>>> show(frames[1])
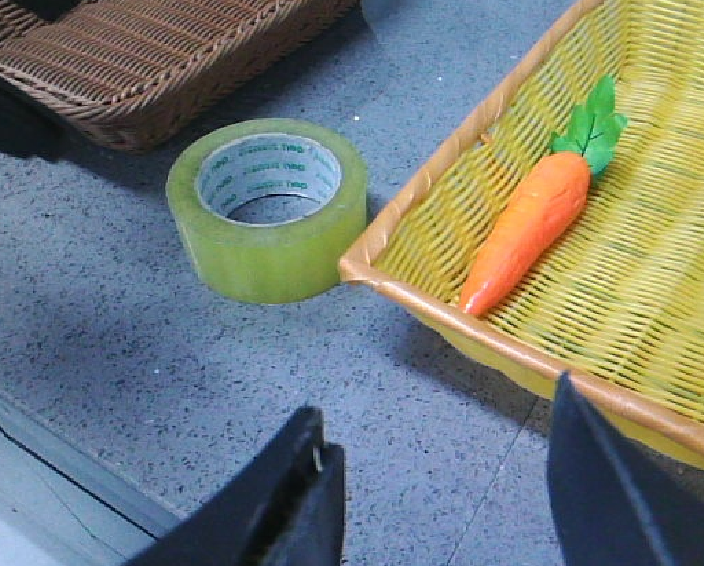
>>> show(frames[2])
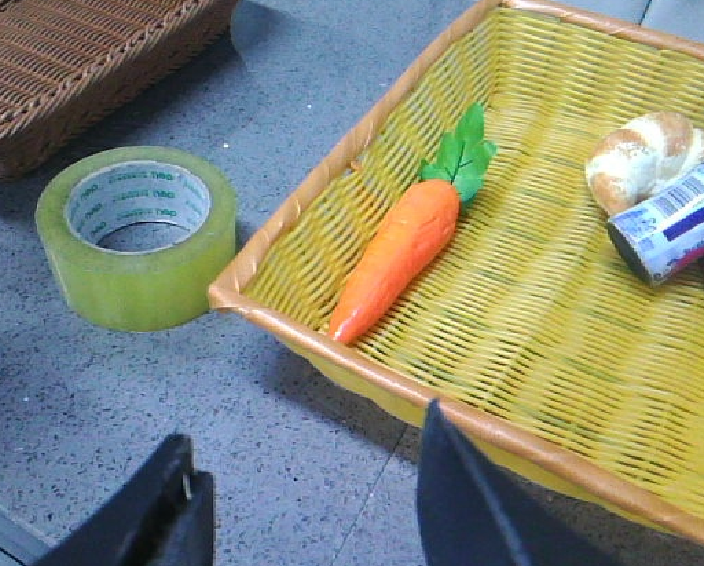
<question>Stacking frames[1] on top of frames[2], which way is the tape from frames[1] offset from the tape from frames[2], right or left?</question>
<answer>right</answer>
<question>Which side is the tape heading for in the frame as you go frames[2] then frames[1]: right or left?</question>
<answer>right</answer>
